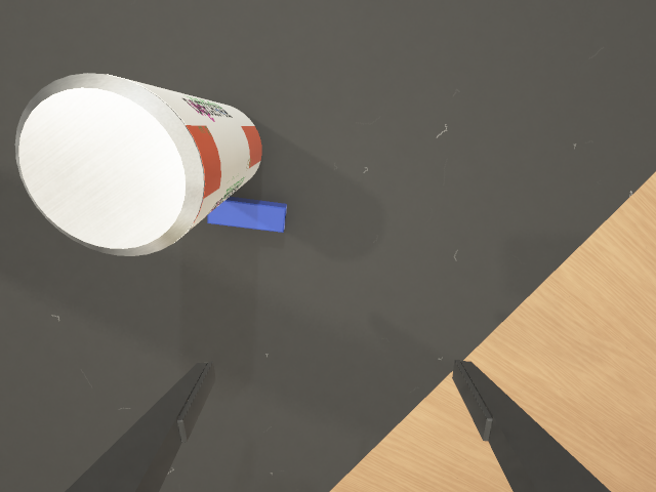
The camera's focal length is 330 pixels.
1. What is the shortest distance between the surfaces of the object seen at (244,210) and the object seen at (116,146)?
5 millimeters.
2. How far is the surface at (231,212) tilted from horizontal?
0 deg.
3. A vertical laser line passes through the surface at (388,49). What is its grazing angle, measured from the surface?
90 deg.
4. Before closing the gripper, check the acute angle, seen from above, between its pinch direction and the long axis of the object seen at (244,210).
9 deg.
